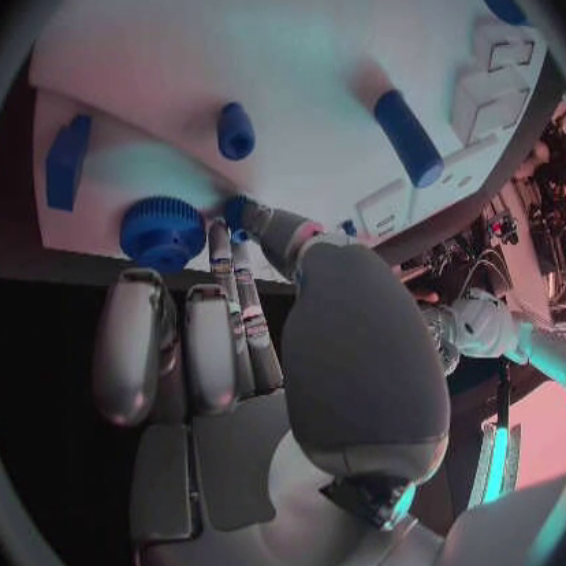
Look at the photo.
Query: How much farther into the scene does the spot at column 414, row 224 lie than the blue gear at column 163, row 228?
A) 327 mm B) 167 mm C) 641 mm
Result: B)
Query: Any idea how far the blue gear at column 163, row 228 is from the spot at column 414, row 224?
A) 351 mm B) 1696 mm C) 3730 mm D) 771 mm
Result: A)
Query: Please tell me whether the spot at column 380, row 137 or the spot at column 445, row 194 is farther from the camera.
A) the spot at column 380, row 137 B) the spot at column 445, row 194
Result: B)
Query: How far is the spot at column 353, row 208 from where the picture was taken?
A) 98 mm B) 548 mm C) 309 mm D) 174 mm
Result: D)
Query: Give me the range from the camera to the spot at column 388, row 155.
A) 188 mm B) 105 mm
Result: B)
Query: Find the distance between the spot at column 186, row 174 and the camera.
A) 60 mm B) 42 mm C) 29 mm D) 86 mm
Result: D)
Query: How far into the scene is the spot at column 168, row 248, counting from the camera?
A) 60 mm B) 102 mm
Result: B)
